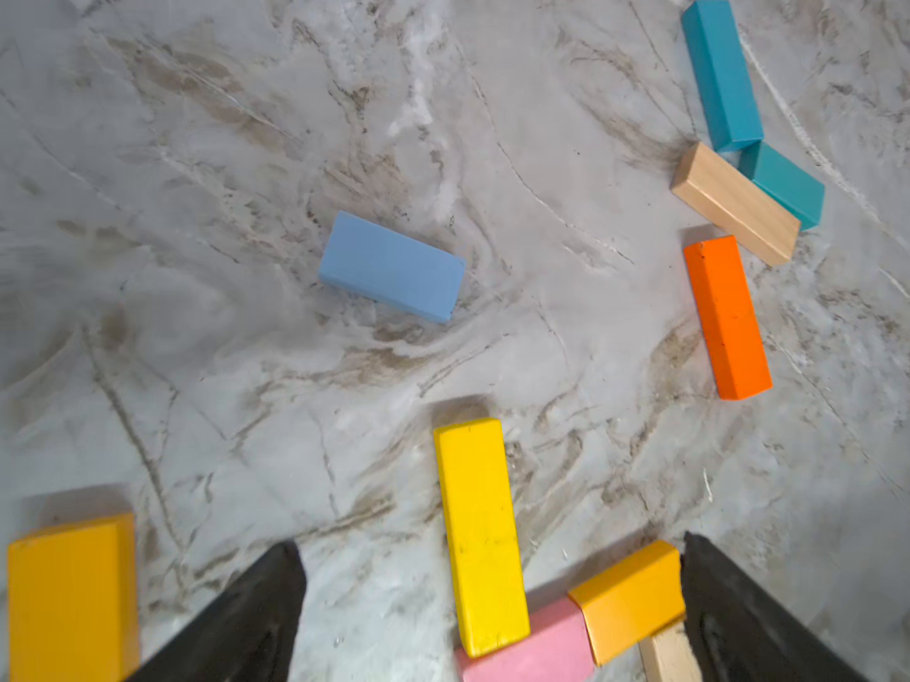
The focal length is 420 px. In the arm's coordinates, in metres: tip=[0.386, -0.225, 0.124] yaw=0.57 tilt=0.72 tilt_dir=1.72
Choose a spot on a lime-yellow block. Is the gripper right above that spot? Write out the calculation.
Lime-yellow block: pixel (470, 452)
Where the gripper would land: (413, 479)
Gap right in the picture ≈ 0.023 m
Gap up in the picture ≈ 0.012 m
Picture right, in the arm's axes = (cos(yaw), sin(yaw)) = (cos(0.57), sin(0.57)) = (0.842, 0.540)
Picture up, in the arm's axes = (-sin(yaw), cos(yaw)) = (-0.540, 0.842)
Move = gap right · picture right + gap up · picture up = 0.023 · (0.842, 0.540) + 0.012 · (-0.540, 0.842) = (0.013, 0.023) m
New position = tip + move = (0.386, -0.225) + (0.013, 0.023) = (0.399, -0.202) m
Distance to move = √(0.013² + 0.023²) = 0.026 m
Lined up (within 0.02 m)? 0.026 ≥ 0.02, so no
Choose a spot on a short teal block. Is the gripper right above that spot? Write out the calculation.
Short teal block: pixel (768, 170)
Where the gripper would land: (413, 479)
Gap right in the picture ≈ 0.222 m
Gap up in the picture ≈ 0.171 m
Picture right, in the arm's axes = (cos(yaw), sin(yaw)) = (cos(0.57), sin(0.57)) = (0.842, 0.540)
Picture up, in the arm's axes = (-sin(yaw), cos(yaw)) = (-0.540, 0.842)
Move = gap right · picture right + gap up · picture up = 0.222 · (0.842, 0.540) + 0.171 · (-0.540, 0.842) = (0.095, 0.264) m
New position = tip + move = (0.386, -0.225) + (0.095, 0.264) = (0.481, 0.039) m
Distance to move = √(0.095² + 0.264²) = 0.281 m
Lined up (within 0.02 m)? 0.281 ≥ 0.02, so no
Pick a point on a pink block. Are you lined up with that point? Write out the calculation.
Pink block: pixel (550, 657)
Where the gripper would land: (413, 479)
Gap right in the picture ≈ 0.061 m
Gap up in the picture ≈ -0.072 m
Picture right, in the arm's axes = (cos(yaw), sin(yaw)) = (cos(0.57), sin(0.57)) = (0.842, 0.540)
Picture up, in the arm's axes = (-sin(yaw), cos(yaw)) = (-0.540, 0.842)
Move = gap right · picture right + gap up · picture up = 0.061 · (0.842, 0.540) + (-0.072) · (-0.540, 0.842) = (0.090, -0.028) m
New position = tip + move = (0.386, -0.225) + (0.090, -0.028) = (0.476, -0.253) m
Distance to move = √(0.090² + (-0.028)²) = 0.094 m
Lined up (within 0.02 m)? 0.094 ≥ 0.02, so no
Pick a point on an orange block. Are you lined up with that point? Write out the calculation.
Orange block: pixel (714, 259)
Where the gripper would land: (413, 479)
Gap right in the picture ≈ 0.171 m
Gap up in the picture ≈ 0.110 m
Picture right, in the arm's axes = (cos(yaw), sin(yaw)) = (cos(0.57), sin(0.57)) = (0.842, 0.540)
Picture up, in the arm's axes = (-sin(yaw), cos(yaw)) = (-0.540, 0.842)
Move = gap right · picture right + gap up · picture up = 0.171 · (0.842, 0.540) + 0.110 · (-0.540, 0.842) = (0.085, 0.185) m
New position = tip + move = (0.386, -0.225) + (0.085, 0.185) = (0.471, -0.040) m
Distance to move = √(0.085² + 0.185²) = 0.204 m
Lined up (within 0.02 m)? 0.204 ≥ 0.02, so no
